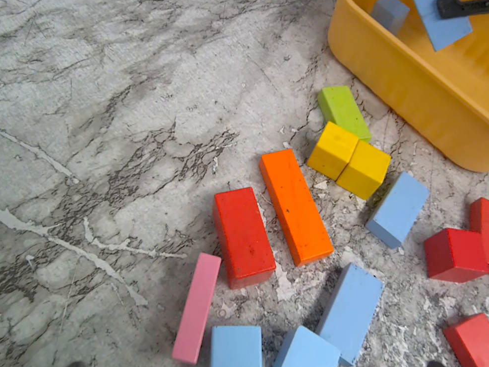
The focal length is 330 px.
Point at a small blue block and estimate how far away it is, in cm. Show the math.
Location: (236, 340)
Endpoints: (211, 356), (262, 356)
Size in the image = 262 - 211 = 51 px
Real size: about 2.9 cm
Depth = focal length * real size / size in the image = 330 * 2.9 / 51 = 18.8 cm
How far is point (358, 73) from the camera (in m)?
0.337
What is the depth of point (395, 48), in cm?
28.8
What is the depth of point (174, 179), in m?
0.263
